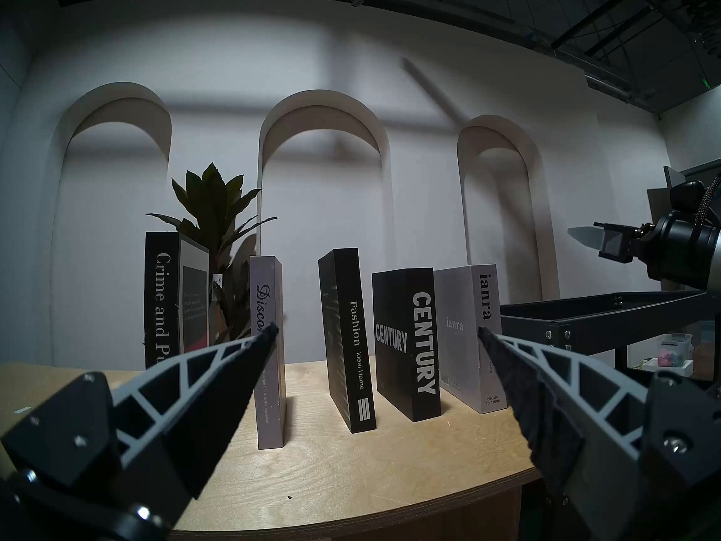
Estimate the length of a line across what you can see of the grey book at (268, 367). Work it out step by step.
Actual size ≈ 23.9 cm
Opposite edges: (265, 255), (271, 448)
Size in pixels = √((271 - 265)² + (448 - 255)²) = 193 px
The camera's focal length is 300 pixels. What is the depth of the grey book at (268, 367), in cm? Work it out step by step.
Distance = focal length × actual size / size in pixels = 300 × 23.9 / 193 = 37.2 cm
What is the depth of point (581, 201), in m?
2.366
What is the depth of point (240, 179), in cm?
134.5
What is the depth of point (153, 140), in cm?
167.5
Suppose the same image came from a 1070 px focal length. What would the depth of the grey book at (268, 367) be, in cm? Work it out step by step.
Distance = focal length × actual size / size in pixels = 1070 × 23.9 / 193 = 132.5 cm
